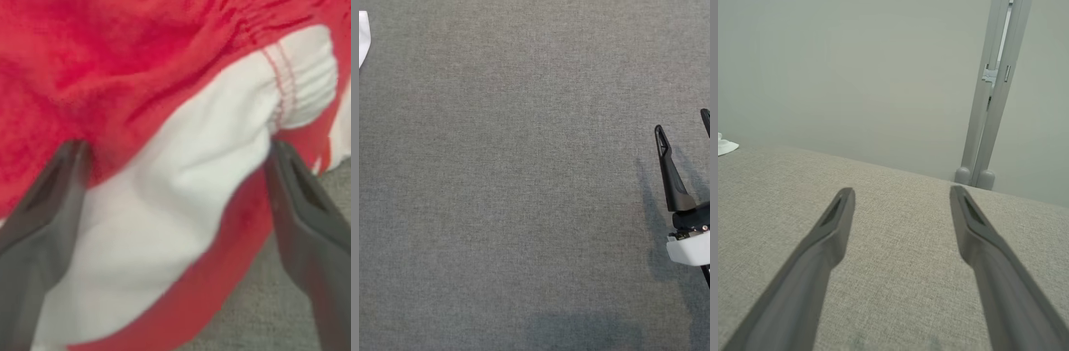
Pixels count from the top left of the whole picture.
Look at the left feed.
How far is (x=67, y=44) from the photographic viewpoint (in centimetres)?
9.6

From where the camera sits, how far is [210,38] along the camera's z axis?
0.292ft

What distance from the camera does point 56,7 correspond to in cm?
9.3

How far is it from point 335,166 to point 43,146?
0.271 feet

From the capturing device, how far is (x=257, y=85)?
3.44 inches

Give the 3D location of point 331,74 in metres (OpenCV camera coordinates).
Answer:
(0.033, -0.022, 0.092)

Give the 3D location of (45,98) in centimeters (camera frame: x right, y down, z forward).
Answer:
(-3.0, -1.8, 9.8)

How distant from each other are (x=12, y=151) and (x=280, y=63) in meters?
0.064

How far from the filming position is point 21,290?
72mm

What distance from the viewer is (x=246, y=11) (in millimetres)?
87

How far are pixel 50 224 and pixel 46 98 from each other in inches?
1.28

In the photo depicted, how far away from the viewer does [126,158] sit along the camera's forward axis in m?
0.100

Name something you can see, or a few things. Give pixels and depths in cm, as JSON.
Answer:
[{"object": "garment", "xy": [35, 18], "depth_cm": 9.5}]

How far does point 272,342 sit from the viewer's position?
0.430 feet
